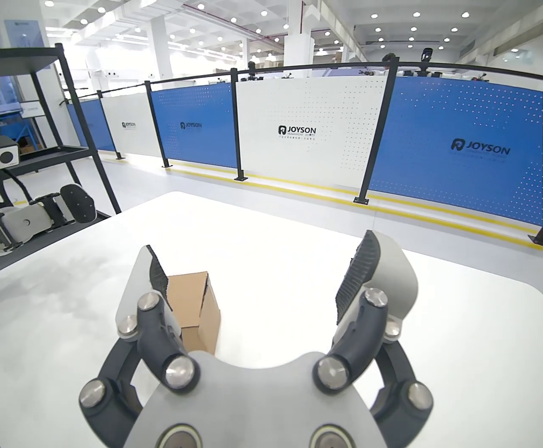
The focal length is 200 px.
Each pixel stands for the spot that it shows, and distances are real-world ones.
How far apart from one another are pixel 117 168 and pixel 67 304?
3361 mm

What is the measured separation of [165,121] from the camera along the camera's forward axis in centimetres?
249.6

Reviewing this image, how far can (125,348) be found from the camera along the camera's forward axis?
0.253 ft

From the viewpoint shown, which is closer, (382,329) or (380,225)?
(382,329)

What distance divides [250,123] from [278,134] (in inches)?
12.87

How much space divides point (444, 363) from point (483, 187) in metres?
2.092

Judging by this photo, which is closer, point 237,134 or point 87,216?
point 87,216

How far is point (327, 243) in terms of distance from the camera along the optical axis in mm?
465

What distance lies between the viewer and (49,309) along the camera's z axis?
328 mm

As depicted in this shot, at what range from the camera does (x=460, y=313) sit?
312 mm

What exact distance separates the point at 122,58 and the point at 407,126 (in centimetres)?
595.4

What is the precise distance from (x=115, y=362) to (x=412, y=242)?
1.889 meters

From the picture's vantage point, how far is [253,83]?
1898 mm

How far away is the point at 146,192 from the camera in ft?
7.250

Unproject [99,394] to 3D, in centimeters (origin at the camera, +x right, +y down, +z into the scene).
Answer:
(-5.1, 5.2, 6.3)

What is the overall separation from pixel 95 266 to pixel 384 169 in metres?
2.104

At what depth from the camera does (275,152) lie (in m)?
2.143

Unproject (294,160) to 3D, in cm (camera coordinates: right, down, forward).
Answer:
(32.6, -68.3, 210.6)

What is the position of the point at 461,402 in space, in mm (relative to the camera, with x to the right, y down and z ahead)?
(235, 203, 216)

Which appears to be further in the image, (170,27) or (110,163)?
(170,27)

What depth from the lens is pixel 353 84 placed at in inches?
63.36

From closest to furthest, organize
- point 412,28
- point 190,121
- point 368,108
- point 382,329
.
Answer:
point 382,329
point 368,108
point 190,121
point 412,28

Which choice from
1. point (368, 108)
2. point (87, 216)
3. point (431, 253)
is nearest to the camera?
point (87, 216)
